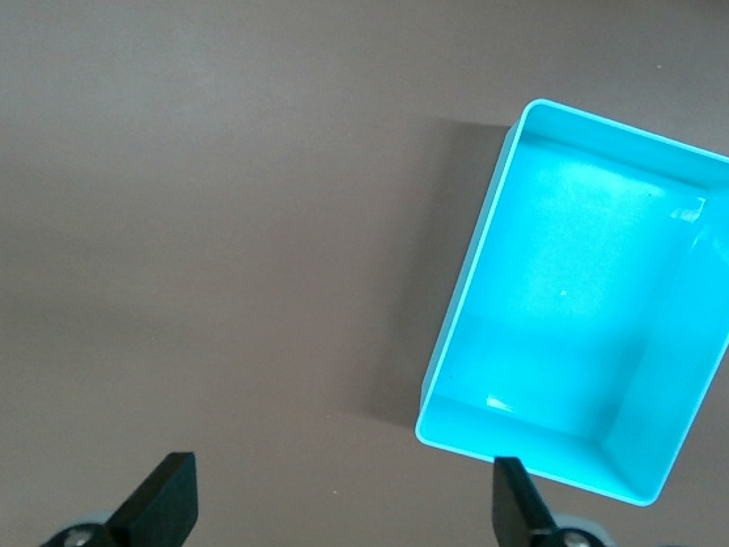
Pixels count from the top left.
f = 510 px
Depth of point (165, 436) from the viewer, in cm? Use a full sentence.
Point (165, 436) has a depth from the camera of 59.1 cm.
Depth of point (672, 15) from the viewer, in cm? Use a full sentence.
Point (672, 15) has a depth from the camera of 48.2 cm.
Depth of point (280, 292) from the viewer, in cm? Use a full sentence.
Point (280, 292) has a depth from the camera of 55.4 cm.
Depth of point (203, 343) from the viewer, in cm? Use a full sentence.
Point (203, 343) has a depth from the camera of 56.9 cm.
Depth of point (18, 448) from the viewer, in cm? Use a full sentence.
Point (18, 448) has a depth from the camera of 60.6 cm.
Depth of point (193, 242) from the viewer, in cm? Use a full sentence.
Point (193, 242) has a depth from the camera of 55.1 cm.
